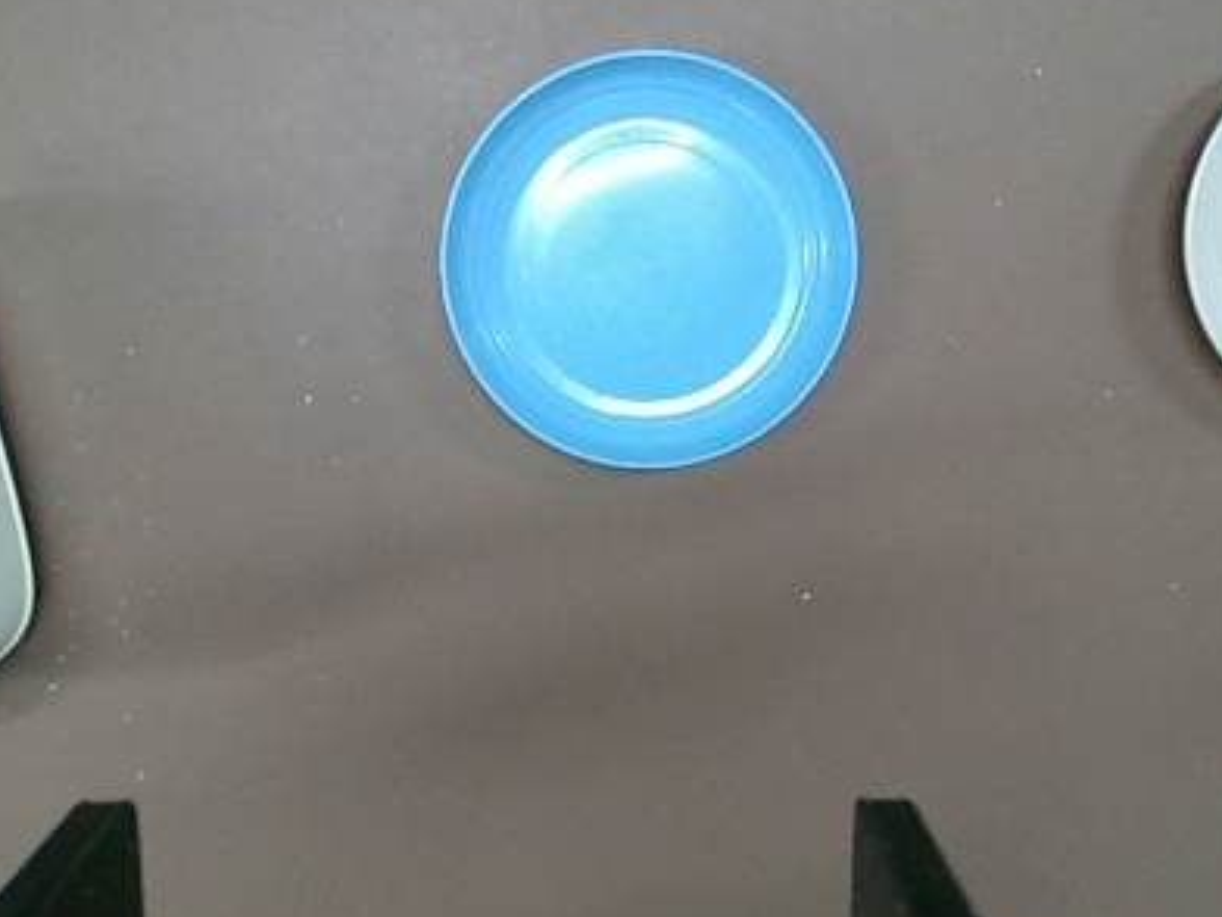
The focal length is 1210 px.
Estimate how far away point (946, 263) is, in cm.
60.1
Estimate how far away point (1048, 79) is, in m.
0.592
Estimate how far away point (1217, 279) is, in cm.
59.5
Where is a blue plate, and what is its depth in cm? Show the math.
Pixel: (646, 229)
Edge pixels: (649, 51), (649, 466)
Size in pixels = 466 − 51 = 415 px
Physical size ≈ 19.8 cm
Distance from the camera = focal length × physical size ÷ size in pixels = 1210 × 19.8 ÷ 415 = 57.7 cm
